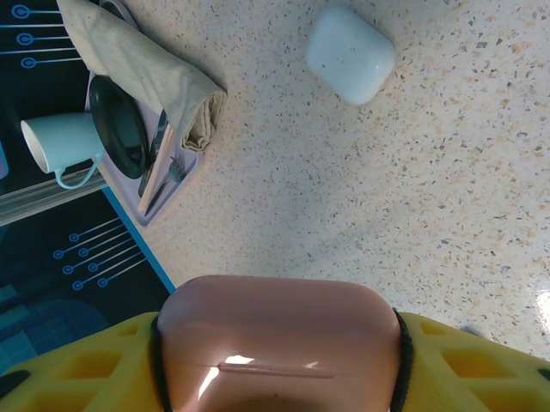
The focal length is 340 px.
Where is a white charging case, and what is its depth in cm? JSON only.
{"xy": [351, 52], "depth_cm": 20.2}
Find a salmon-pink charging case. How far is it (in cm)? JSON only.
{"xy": [278, 331], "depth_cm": 7.1}
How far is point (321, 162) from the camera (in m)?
0.279
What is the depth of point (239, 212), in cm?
39.1
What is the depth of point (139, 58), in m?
0.344
